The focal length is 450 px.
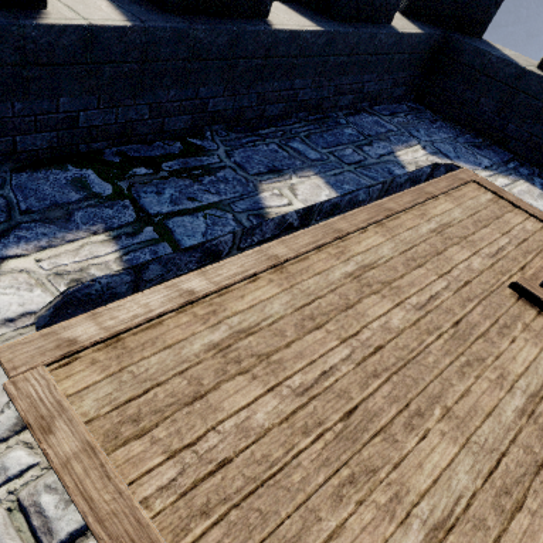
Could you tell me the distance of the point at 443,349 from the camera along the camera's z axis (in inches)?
138

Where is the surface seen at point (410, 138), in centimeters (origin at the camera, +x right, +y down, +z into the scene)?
(185, -180, 684)

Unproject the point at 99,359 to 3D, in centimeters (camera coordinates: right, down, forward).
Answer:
(-97, 50, 241)

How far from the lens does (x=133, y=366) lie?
245 cm

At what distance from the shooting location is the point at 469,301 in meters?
4.11

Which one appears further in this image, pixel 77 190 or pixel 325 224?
pixel 325 224

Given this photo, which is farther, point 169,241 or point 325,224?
point 325,224

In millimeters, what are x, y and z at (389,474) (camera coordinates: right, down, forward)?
(628, 1119, 2519)

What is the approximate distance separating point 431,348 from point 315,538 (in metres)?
1.80

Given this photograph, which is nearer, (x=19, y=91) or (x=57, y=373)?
(x=57, y=373)

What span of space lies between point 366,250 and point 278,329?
4.92 feet

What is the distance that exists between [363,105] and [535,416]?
17.2 ft

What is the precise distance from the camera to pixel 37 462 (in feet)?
6.15

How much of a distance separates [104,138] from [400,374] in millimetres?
3183

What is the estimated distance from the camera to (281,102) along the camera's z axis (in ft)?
18.7

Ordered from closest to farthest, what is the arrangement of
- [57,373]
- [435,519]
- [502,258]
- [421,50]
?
[57,373] → [435,519] → [502,258] → [421,50]

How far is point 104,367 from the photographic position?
93.6 inches

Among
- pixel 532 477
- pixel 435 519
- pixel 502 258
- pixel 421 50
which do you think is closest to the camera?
pixel 435 519

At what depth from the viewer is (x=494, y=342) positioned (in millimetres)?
3769

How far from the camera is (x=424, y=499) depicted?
247 centimetres

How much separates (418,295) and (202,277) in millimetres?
1848

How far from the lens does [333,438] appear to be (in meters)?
2.56

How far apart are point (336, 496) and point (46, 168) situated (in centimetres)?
326
